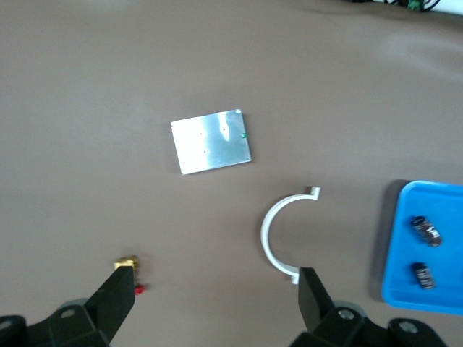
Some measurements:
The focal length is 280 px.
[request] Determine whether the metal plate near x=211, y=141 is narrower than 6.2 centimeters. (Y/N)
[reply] N
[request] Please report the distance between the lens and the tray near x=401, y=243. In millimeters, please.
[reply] Its depth is about 584 millimeters.
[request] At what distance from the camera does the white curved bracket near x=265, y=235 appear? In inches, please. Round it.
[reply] It's about 22 inches away.
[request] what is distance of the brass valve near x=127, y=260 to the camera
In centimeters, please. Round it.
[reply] Roughly 55 centimeters.
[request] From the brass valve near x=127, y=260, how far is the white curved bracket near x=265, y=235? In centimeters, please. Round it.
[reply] Roughly 28 centimeters.
